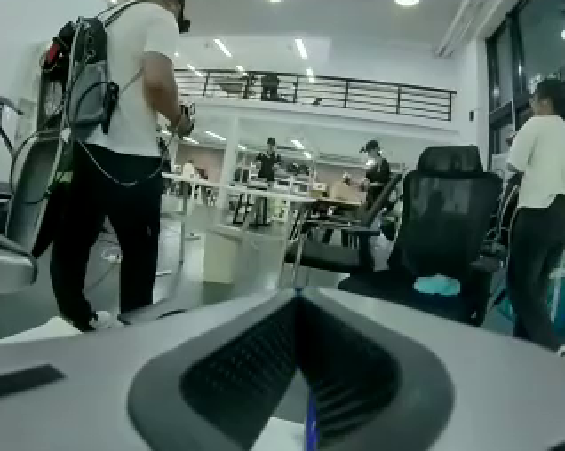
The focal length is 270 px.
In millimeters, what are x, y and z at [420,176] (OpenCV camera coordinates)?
(736, -235, 1313)

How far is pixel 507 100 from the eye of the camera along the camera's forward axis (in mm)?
3319

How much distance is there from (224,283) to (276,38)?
5.869 m

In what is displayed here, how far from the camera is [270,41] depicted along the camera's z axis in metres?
5.515

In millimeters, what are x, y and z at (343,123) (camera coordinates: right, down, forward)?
(1241, -2033, 5044)

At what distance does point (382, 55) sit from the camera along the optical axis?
16.052 feet

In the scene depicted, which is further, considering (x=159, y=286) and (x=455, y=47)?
(x=455, y=47)

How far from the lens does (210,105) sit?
218.50 inches

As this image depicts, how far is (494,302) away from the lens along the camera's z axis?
193.2 centimetres

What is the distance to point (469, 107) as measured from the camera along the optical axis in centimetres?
409.9

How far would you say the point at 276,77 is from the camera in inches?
208.05

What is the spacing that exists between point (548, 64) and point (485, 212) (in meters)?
3.523

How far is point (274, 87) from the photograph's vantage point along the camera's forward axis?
5.317 meters

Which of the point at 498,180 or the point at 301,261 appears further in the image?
the point at 301,261

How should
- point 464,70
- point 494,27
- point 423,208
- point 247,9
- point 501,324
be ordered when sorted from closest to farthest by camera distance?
point 423,208
point 501,324
point 494,27
point 464,70
point 247,9

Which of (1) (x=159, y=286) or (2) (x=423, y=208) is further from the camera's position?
(1) (x=159, y=286)

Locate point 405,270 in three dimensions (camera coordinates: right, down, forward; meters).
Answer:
(0.611, 0.248, 1.304)

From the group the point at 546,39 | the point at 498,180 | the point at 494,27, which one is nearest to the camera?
the point at 498,180

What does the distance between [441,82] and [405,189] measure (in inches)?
205.12

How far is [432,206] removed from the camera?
49.09 inches

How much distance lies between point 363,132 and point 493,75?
285.0 cm

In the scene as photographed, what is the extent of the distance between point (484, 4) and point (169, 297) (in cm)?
604.3

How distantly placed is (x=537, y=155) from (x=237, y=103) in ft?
18.039
